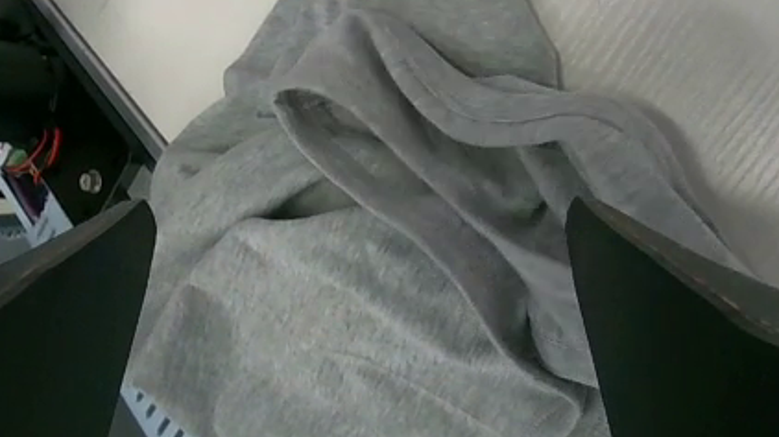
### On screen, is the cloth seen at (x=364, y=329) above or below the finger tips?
Below

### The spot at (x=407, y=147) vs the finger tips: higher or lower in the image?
Higher

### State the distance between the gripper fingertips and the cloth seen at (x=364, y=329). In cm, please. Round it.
Around 14 cm

